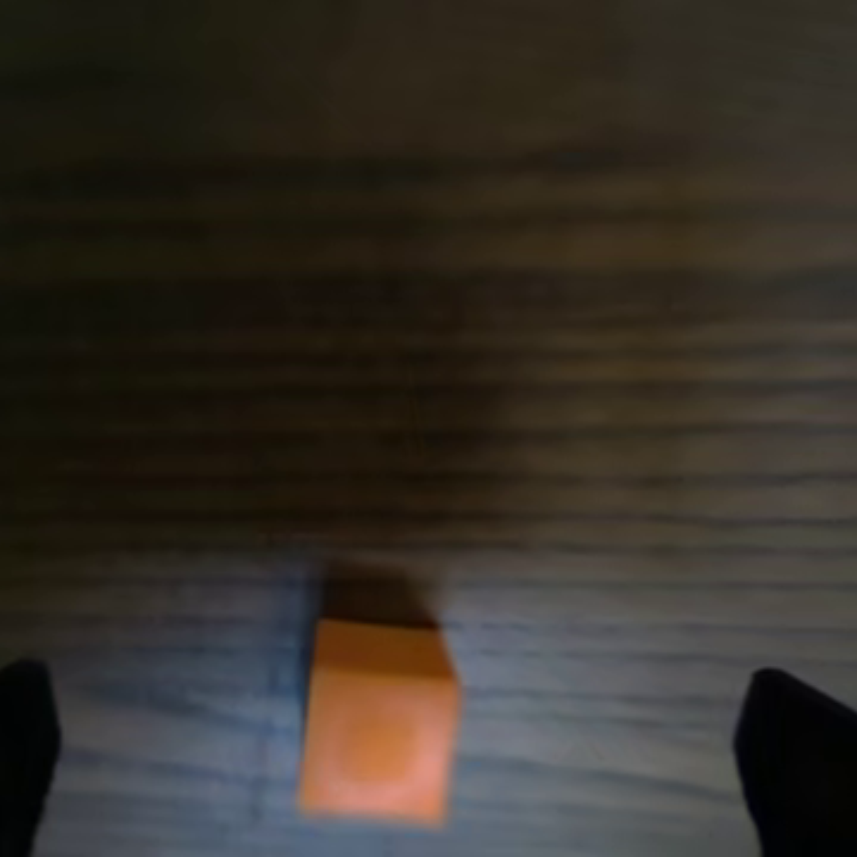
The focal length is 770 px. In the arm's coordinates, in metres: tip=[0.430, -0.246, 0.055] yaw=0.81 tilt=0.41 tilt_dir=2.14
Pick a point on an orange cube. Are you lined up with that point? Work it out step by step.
Orange cube: at (386, 698)
Going straight down, the gripper lands at: (365, 587)
Gap right in the picture ≈ 0.003 m
Gap up in the picture ≈ -0.012 m
Picture right, in the arm's axes = (cos(yaw), sin(yaw)) = (cos(0.81), sin(0.81)) = (0.689, 0.724)
Picture up, in the arm's axes = (-sin(yaw), cos(yaw)) = (-0.724, 0.689)
Move = gap right × picture right + gap up × picture up = 0.003 × (0.689, 0.724) + (-0.012) × (-0.724, 0.689) = (0.011, -0.006) m
Target = tip + move = (0.430, -0.246) + (0.011, -0.006) = (0.441, -0.252) m
Distance to move = √(0.011² + (-0.006)²) = 0.013 m
Lined up (within 0.02 m)? 0.013 < 0.02, so yes
